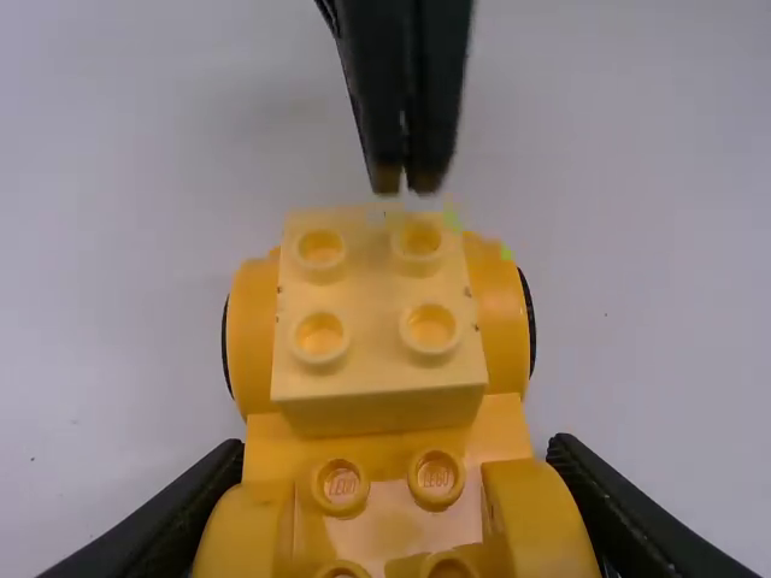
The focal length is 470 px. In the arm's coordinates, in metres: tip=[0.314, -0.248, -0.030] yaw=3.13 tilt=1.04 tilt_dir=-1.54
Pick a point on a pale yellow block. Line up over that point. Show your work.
Pale yellow block: pixel (375, 363)
Going straight down, the gripper lands at: (398, 464)
Error right in the image ≈ -0.001 m
Error up in the image ≈ 0.006 m
Image right, in the arm's axes = (cos(yaw), sin(yaw)) = (cos(3.13), sin(3.13)) = (-1.000, 0.012)
Image up, in the arm's axes = (-sin(yaw), cos(yaw)) = (-0.012, -1.000)
Move = error right * image right + error up * image up = -0.001 * (-1.000, 0.012) + 0.006 * (-0.012, -1.000) = (0.001, -0.006) m
Goal = tip + move = (0.314, -0.248) + (0.001, -0.006) = (0.315, -0.254) m
Distance to move = sqrt(0.001^2 + (-0.006)^2) = 0.006 m
Already lined up (within 0.02 m)? 0.006 < 0.02, so yes
